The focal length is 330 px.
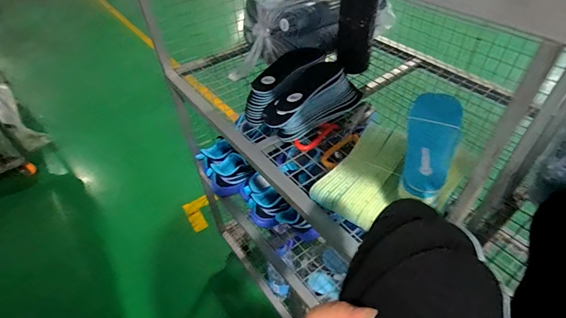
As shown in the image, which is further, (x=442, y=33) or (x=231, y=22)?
(x=231, y=22)

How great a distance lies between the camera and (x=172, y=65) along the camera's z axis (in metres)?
0.840

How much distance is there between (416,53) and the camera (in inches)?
33.13

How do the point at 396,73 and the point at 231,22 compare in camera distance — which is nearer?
the point at 396,73

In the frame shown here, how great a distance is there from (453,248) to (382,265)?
0.050 m

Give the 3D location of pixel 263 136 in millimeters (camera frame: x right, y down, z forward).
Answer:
(-39, -44, 642)

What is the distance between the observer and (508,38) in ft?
2.205

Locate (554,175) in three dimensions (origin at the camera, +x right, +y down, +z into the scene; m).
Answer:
(0.370, 0.022, 0.447)

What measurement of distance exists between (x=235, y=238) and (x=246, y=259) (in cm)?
9.8

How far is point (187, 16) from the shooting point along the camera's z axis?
80.2 cm

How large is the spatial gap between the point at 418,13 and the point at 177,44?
0.599 meters

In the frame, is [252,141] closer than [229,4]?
Yes

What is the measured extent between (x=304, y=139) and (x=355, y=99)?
149mm

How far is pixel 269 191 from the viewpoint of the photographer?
0.898 m

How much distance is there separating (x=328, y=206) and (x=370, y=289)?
0.248 m

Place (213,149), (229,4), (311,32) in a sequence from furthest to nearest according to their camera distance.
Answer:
(213,149)
(229,4)
(311,32)

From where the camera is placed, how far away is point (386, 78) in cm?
78.0

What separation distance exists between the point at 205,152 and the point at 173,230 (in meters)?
1.270

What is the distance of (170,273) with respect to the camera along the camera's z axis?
2141 mm

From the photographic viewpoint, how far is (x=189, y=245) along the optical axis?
201.5 cm

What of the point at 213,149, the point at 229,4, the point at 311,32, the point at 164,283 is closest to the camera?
the point at 311,32

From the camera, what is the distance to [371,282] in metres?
0.241

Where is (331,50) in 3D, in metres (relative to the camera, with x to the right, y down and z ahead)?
(0.112, -0.253, 0.765)
